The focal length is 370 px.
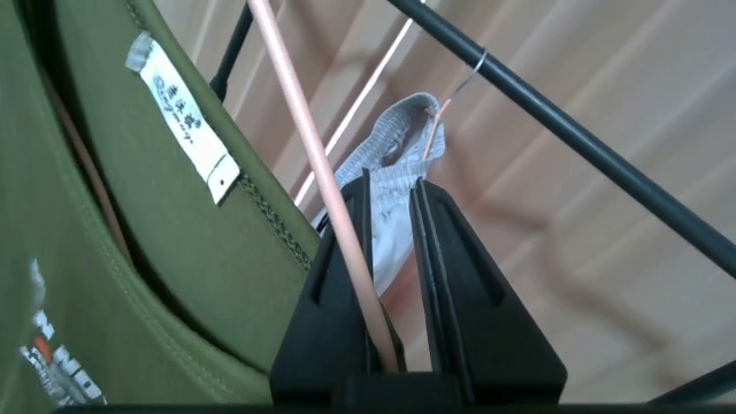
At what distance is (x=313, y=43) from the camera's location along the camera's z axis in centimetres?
64.6

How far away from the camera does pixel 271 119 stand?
0.744 m

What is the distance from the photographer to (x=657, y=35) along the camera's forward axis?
0.482 m

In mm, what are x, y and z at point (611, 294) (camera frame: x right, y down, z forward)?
(418, 145, 632)

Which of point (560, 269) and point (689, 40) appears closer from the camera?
point (689, 40)

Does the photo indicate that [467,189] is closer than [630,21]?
No

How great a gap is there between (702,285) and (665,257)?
0.214ft

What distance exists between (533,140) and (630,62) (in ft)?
0.518

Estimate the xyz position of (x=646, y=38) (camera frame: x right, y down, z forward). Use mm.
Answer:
(370, -225, 486)

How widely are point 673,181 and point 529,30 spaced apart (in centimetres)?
30.3

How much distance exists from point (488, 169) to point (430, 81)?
0.176 m

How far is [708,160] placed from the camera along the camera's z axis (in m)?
0.521

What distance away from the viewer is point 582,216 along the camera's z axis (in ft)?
1.994

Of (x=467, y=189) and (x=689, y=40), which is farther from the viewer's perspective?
(x=467, y=189)

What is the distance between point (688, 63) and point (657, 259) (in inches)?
11.29

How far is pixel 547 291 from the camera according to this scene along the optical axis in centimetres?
68.1

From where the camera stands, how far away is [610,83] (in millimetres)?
523

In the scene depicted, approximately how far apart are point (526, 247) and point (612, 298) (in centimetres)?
16.1

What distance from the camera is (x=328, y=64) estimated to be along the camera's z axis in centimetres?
64.3

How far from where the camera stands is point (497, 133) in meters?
0.608

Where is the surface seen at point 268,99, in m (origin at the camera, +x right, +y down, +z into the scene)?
(-0.190, -0.217, 0.738)
